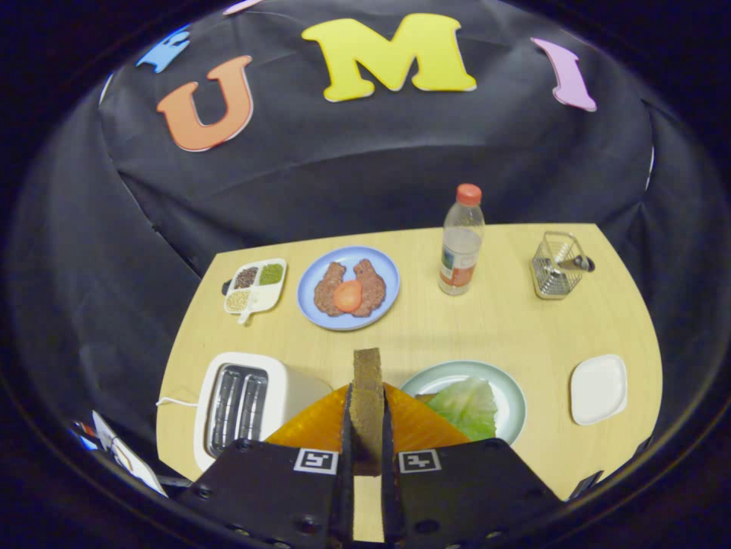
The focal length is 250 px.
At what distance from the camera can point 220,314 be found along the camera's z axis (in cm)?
51.9

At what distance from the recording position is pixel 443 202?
2.087 ft

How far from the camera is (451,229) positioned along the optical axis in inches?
13.04

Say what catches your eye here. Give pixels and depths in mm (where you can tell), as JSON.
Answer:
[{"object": "water bottle", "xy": [461, 240]}, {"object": "wooden table", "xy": [485, 328], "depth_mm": 380}, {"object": "blue plate", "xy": [382, 263], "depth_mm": 507}, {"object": "small divided seasoning tray", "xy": [255, 286], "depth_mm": 530}, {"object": "wire basket", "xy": [553, 268]}, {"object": "light plate", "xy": [512, 389], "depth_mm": 272}]

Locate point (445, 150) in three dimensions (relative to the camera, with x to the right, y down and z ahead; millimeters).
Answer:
(197, -354, 512)

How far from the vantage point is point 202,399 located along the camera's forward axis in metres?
0.208

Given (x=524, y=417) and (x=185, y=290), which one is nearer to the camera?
(x=524, y=417)

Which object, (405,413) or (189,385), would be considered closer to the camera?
(405,413)

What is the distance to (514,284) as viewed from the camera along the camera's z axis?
426 millimetres

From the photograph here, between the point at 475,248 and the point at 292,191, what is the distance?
0.518 metres

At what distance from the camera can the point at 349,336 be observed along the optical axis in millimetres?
423

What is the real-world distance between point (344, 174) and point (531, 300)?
21.82 inches

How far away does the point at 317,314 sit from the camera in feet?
1.491

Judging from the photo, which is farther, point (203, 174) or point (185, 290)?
point (185, 290)

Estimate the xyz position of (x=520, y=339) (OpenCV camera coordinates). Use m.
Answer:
(0.267, 0.128, 0.347)

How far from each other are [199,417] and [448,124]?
77.3 cm

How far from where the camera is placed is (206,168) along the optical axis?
53.4 cm

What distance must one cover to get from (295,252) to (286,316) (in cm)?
21.9
